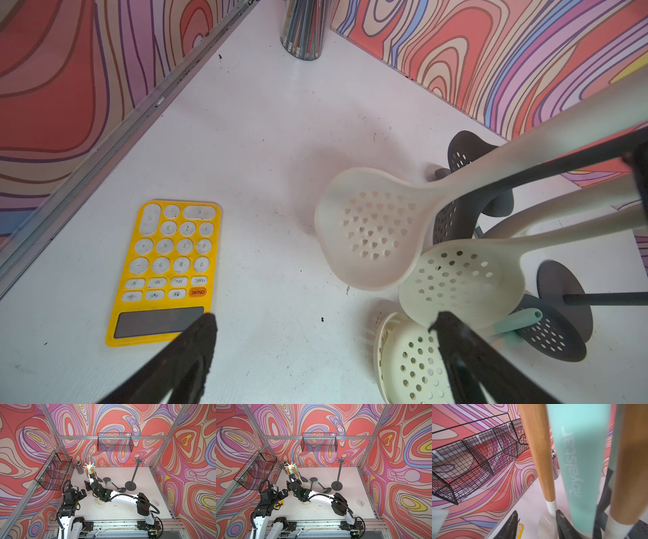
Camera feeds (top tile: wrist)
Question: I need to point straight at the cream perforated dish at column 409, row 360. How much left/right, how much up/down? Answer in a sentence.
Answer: For a straight-on approach to the cream perforated dish at column 409, row 360, shift the end effector 0.10 metres to the right and 0.18 metres down.

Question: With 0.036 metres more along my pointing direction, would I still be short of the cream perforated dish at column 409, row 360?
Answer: Yes

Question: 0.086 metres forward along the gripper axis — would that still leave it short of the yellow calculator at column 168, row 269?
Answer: Yes

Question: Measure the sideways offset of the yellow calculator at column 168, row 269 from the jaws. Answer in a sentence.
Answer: I need to move sideways to line up with the yellow calculator at column 168, row 269, and the move is 0.17 metres to the left.

